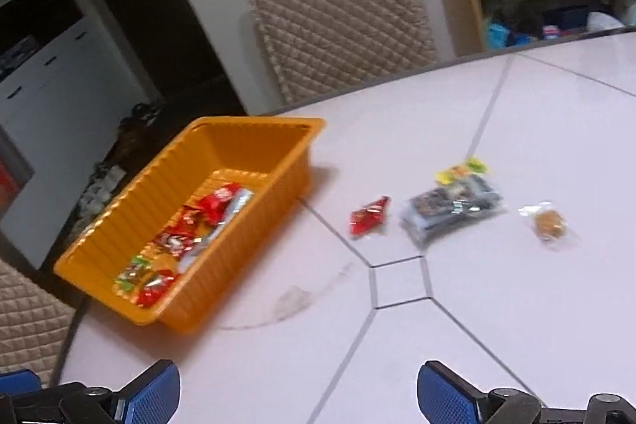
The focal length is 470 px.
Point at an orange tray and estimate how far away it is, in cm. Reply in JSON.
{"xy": [275, 199], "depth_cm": 45.6}
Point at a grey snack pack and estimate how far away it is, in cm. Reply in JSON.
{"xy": [453, 207], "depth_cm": 37.6}
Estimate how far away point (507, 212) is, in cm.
38.0
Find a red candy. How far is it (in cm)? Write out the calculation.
Location: (370, 216)
Edges: (349, 229), (388, 208)
Size in the image = √((388 − 349)² + (229 − 208)²) = 44 px
Actual size ≈ 4.1 cm
Depth = focal length × actual size / size in the image = 470 × 4.1 / 44 = 43.8 cm
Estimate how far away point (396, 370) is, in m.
0.32
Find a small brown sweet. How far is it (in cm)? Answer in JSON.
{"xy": [550, 222], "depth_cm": 33.9}
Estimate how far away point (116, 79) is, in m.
2.84
